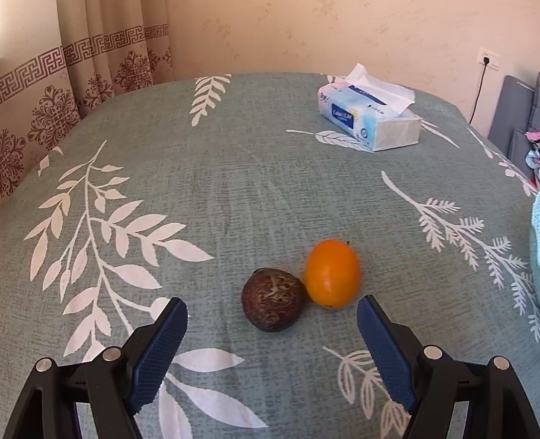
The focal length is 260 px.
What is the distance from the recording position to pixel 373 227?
0.209 m

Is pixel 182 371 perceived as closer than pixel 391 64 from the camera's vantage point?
Yes

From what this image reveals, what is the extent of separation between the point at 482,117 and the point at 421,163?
1375 mm

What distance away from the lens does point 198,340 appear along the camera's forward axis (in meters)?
0.143

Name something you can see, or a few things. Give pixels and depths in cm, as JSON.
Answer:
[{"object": "dark brown wrinkled fruit", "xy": [272, 304], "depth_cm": 14.3}, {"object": "tissue box", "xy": [368, 122], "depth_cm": 27.4}, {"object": "orange fruit", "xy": [331, 273], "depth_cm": 14.7}]

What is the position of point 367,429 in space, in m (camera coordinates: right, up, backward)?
(0.054, -0.114, -0.102)

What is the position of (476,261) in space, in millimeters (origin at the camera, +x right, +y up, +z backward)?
(182, -35, -178)

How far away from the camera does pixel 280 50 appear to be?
897 millimetres

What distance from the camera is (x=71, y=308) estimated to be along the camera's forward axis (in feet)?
0.487

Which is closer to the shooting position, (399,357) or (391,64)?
(399,357)

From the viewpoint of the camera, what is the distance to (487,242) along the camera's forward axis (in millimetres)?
195

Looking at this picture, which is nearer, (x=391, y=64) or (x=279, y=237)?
(x=279, y=237)

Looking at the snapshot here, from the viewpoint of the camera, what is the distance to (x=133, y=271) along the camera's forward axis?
177 millimetres

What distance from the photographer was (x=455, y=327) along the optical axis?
0.141 m

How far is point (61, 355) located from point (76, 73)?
1.752 feet

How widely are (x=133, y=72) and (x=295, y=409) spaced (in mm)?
800

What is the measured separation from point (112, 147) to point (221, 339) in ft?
0.991

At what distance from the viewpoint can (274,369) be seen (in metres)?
0.132
